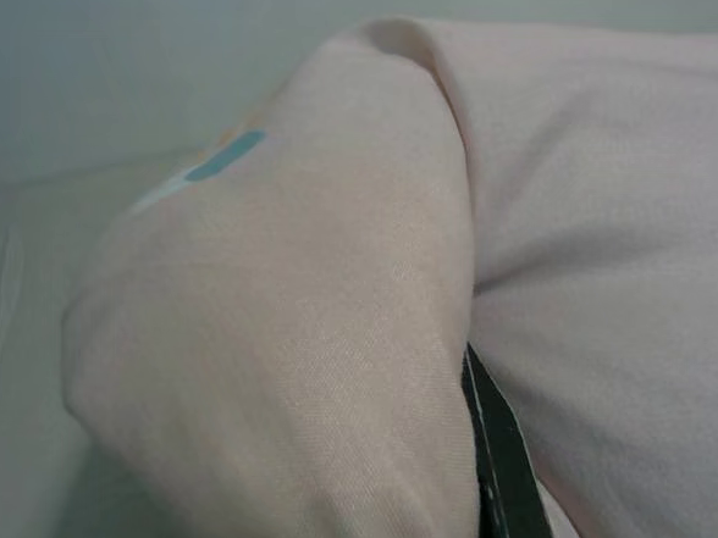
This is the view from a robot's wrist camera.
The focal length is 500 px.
Pick the nearer of the point at (364, 106) and the point at (226, 526). Answer in a sentence. From the camera's viewpoint, the closer of the point at (364, 106) and the point at (226, 526) is the point at (226, 526).
State how much farther from the camera the point at (656, 142) is than the point at (226, 351). Answer in a sentence. Relative to the point at (226, 351), the point at (656, 142) is further back by 0.040 metres.
What's the depth of the point at (365, 380) in this frame? Answer in a sentence. In this image, the depth of the point at (365, 380) is roughly 0.063 metres.
